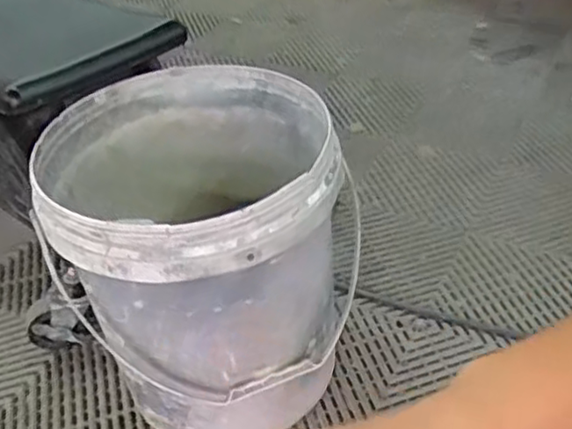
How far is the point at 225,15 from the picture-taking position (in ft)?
5.405

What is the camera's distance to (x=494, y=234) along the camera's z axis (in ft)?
3.194

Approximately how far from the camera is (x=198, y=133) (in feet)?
2.603

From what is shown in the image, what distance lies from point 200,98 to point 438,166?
51.7cm

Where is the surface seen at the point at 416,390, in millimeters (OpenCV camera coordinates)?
(154, 208, 786)

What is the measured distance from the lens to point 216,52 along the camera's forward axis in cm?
163.9

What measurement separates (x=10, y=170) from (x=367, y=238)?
490 mm

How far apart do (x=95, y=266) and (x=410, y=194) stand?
61.8 centimetres

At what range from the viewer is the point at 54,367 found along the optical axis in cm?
85.5

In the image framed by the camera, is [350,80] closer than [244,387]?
No

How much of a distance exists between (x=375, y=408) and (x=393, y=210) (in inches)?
14.11

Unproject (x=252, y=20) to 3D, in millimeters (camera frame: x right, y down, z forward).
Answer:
(-79, -467, 1650)

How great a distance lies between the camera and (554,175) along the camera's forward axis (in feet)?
3.498

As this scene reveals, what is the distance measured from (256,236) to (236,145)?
0.276 m

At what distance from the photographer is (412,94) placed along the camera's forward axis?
1357mm

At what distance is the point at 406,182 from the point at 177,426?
1.825 ft

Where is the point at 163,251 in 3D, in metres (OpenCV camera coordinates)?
(-0.096, 0.030, 0.542)

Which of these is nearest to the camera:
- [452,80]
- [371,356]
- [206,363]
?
[206,363]

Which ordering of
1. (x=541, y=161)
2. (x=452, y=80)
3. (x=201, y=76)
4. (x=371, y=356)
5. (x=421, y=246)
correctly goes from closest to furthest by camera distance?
(x=201, y=76), (x=371, y=356), (x=421, y=246), (x=541, y=161), (x=452, y=80)

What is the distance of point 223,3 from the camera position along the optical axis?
1666mm

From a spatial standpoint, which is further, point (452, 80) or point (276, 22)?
point (276, 22)

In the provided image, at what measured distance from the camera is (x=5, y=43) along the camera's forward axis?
0.973m

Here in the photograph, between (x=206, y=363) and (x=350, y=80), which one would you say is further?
(x=350, y=80)
